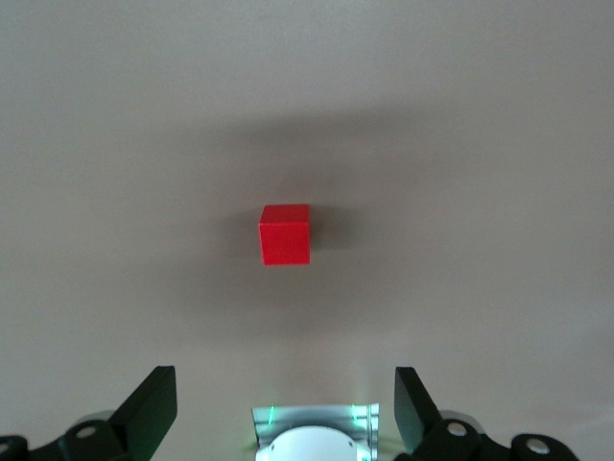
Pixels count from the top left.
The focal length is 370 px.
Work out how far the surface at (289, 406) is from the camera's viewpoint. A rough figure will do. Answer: 58 centimeters
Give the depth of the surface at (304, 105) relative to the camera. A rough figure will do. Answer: 37 centimeters
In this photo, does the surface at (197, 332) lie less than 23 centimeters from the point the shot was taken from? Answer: no
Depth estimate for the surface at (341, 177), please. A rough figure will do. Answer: 40 centimeters
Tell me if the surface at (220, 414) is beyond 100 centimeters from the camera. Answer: no
